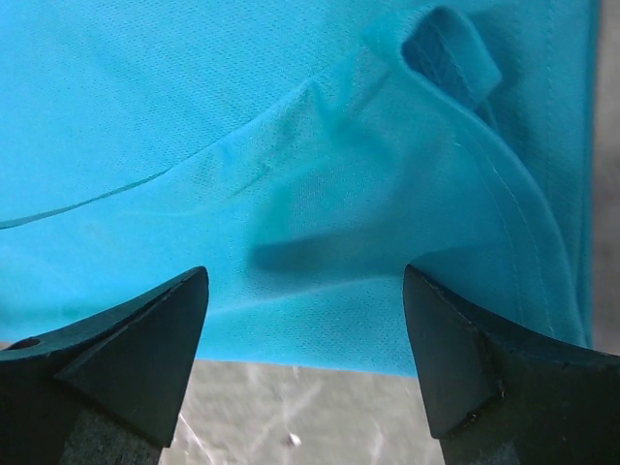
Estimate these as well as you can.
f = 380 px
i need the depth for point <544, 357>
Use mm. Just the number.

62

Which lies at the greater depth: point <208, 27> or point <325, 419>?

point <325, 419>

How far back from point <511, 295> is point <253, 390> along the optical axis? Use mm. Just the number.

85

